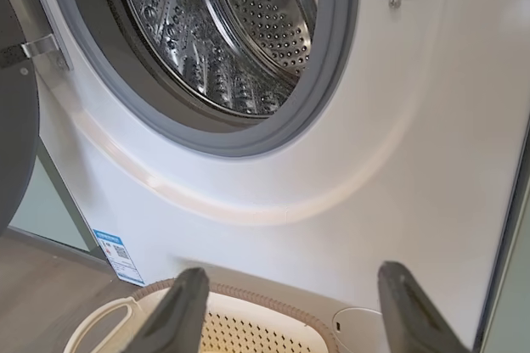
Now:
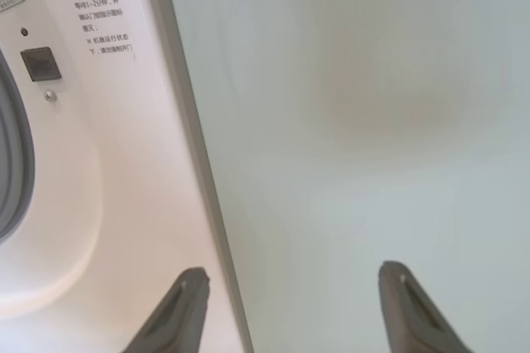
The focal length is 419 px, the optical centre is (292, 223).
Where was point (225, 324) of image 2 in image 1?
[477, 276]
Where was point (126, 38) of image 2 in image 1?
out of view
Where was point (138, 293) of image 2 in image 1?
[397, 229]
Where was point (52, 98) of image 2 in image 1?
[396, 4]
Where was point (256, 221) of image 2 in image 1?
out of view
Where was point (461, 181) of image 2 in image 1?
out of view
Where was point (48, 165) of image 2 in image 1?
[357, 79]
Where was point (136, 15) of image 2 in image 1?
out of view
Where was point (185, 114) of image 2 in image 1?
out of view
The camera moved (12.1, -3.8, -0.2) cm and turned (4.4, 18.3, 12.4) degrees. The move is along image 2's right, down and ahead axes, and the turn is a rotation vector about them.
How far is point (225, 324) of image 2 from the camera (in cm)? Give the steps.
Match in image 1: (477, 276)
Lens distortion: small
With the camera's turn undone = (477, 276) rotated by (-4.4, -18.3, -12.4) degrees = (344, 279)
Parallax in x = 344 − 225 = 119 px
Pixels from centre = 344 − 292 = 52 px
Depth = (focal length × move right − pixels from centre × move ahead) / parallax = (419 × 12.1 − 52 × (-0.2)) / 119 = (5069.9 − (-10.4)) / 119 = 5080.3 / 119 = 42.7 cm
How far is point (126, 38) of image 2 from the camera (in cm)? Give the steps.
Match in image 1: out of view, so can't triangulate
Depth by eye ≈ 25.8 cm
